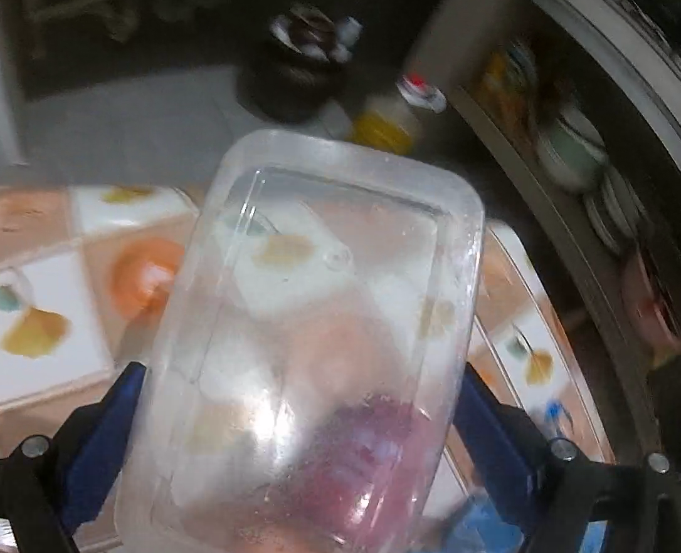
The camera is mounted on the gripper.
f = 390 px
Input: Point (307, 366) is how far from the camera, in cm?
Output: ~9.6 cm
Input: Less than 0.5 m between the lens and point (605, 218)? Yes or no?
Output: no
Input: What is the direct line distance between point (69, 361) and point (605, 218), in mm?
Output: ~994 mm
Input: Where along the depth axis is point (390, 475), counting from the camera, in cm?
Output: ~8.9 cm
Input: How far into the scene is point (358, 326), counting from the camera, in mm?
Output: ~100 mm
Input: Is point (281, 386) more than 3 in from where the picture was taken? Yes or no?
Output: yes
